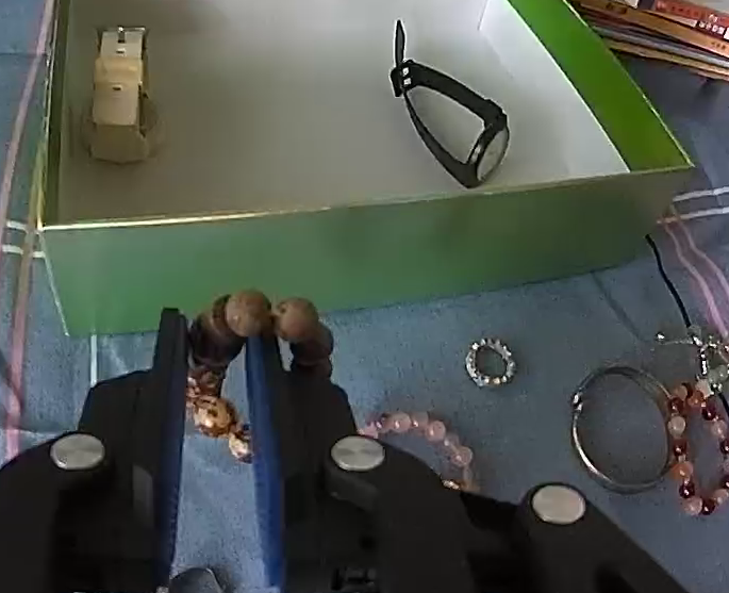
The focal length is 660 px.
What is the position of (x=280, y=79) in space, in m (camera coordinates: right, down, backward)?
(-0.046, -0.121, -0.351)

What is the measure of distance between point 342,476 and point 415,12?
37.1cm

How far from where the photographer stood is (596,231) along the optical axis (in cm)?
28.7

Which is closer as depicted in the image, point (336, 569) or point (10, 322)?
point (336, 569)

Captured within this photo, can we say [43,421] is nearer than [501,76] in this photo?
Yes

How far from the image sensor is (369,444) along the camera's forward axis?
0.289 feet

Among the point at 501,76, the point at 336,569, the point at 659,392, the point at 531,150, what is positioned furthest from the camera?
the point at 501,76

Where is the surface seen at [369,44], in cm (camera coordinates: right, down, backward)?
(0.7, -15.5, -38.7)

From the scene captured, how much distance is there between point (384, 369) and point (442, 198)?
0.080 m

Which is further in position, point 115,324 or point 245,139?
point 245,139

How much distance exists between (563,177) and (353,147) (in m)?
0.122

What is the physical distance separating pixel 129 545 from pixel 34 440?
0.570ft

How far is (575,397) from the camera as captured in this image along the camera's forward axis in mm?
281

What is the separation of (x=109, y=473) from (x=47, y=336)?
0.618ft

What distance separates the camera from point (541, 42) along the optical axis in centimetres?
36.5

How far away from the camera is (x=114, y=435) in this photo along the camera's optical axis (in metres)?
0.085

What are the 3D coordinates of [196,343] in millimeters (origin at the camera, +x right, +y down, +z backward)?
(-31, 9, -120)

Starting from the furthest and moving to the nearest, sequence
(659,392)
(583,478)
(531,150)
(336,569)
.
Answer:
(531,150)
(659,392)
(583,478)
(336,569)

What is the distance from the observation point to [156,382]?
0.095 metres

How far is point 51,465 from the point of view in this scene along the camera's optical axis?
74 millimetres

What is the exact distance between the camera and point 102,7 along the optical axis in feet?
1.042

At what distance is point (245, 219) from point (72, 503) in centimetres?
14.2

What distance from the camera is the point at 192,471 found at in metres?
0.229
